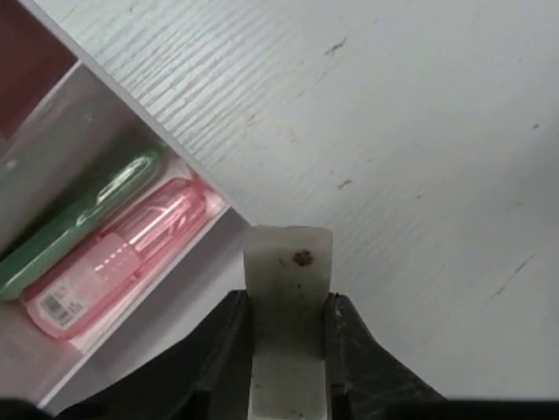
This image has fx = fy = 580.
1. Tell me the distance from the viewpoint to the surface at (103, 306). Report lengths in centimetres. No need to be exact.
The depth is 24 centimetres.
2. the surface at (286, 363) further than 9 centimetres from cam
yes
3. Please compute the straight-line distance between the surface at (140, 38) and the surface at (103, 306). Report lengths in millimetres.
I'd say 115 millimetres.
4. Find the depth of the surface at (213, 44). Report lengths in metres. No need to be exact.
Close to 0.26 metres.
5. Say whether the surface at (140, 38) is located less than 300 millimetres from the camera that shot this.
yes
